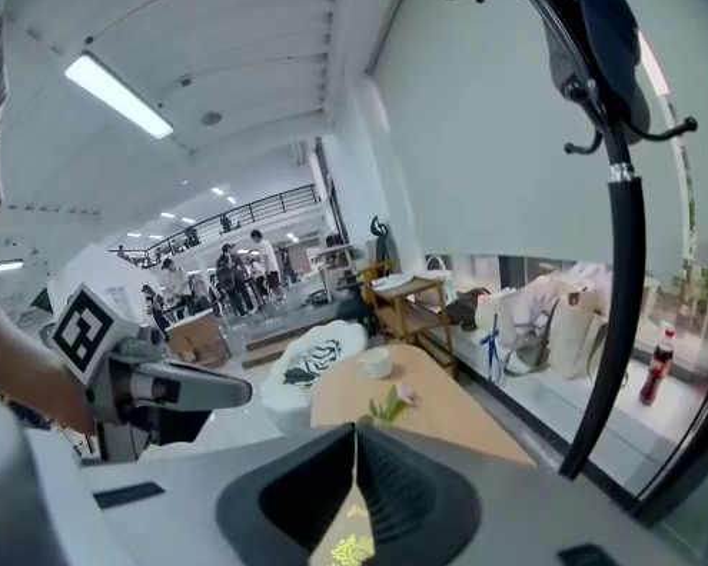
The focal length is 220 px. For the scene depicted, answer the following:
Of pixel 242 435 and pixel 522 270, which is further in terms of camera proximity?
pixel 242 435

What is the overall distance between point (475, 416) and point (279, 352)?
2.28 metres

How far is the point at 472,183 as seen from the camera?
3.436 ft

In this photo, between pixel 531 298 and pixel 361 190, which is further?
pixel 361 190

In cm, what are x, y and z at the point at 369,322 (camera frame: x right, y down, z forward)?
(15.4, 38.2, 206.5)

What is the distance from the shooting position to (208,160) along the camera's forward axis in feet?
8.12

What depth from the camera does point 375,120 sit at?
1.73m

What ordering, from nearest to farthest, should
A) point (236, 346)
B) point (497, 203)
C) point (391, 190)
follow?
point (497, 203), point (391, 190), point (236, 346)

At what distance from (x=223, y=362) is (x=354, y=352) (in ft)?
8.21

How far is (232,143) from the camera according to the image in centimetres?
249.7

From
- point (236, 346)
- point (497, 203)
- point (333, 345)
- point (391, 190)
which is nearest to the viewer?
point (497, 203)

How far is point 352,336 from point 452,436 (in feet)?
3.27

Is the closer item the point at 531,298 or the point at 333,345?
the point at 531,298

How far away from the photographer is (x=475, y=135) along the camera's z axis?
0.91m

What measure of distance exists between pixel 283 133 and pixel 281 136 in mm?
54

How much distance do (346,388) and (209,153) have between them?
3.36 m

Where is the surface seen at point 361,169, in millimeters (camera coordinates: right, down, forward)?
(69, -1201, 2192)

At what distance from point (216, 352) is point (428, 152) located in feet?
11.11

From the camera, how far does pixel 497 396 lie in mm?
926

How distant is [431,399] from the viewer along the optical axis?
57.5cm

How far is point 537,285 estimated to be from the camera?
2.323ft

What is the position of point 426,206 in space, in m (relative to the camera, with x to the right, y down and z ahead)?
(0.546, -0.591, 1.579)

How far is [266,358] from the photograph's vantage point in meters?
2.32
